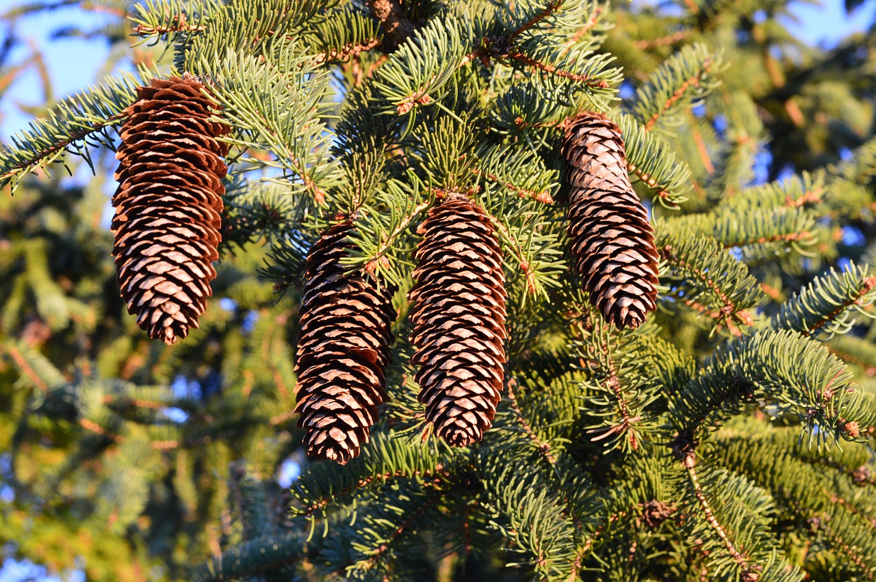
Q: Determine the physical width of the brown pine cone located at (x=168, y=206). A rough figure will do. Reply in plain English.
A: Width-wise, the brown pine cone located at (x=168, y=206) comes in at 0.05m.
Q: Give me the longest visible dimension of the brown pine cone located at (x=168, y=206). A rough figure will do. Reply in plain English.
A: Taking its longest dimension, the brown pine cone located at (x=168, y=206) measures about 0.12m.
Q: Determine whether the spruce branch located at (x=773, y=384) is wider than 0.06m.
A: Nope
